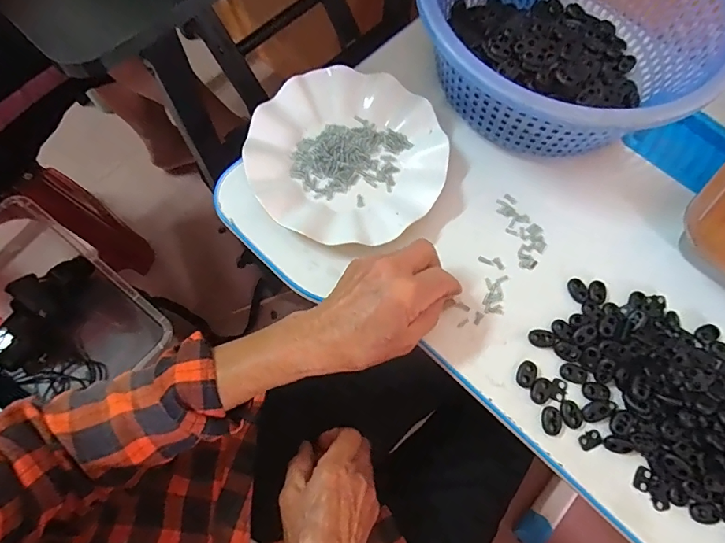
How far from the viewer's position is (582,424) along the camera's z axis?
35.6cm

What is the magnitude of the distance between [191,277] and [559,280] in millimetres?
906

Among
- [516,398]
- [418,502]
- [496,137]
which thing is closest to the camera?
[516,398]

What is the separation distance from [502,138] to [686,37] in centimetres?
20.2

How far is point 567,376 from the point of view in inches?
14.53

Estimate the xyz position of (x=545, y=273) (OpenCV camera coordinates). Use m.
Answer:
(0.164, 0.002, 0.399)

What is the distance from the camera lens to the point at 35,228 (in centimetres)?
111.2

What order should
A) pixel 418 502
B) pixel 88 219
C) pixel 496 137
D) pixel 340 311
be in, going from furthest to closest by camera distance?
1. pixel 88 219
2. pixel 418 502
3. pixel 496 137
4. pixel 340 311

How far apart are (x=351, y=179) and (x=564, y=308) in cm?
22.3

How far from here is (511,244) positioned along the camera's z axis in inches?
16.12

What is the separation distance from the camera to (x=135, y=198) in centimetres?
113.1

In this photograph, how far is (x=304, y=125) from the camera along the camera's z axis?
436 millimetres

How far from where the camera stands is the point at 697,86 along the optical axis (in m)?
0.353

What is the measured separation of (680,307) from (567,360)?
0.393ft

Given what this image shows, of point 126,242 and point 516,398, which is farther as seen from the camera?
point 126,242

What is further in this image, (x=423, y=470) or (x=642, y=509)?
(x=423, y=470)

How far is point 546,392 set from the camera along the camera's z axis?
1.182 feet

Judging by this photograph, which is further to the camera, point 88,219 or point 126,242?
point 126,242

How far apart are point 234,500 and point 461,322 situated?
0.251 m

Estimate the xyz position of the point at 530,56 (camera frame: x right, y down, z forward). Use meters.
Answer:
(0.148, -0.190, 0.394)

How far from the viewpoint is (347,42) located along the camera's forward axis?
0.638 m

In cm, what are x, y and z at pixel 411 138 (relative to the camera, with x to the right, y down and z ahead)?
(4.8, -12.9, 43.2)

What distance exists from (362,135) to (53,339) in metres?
0.558
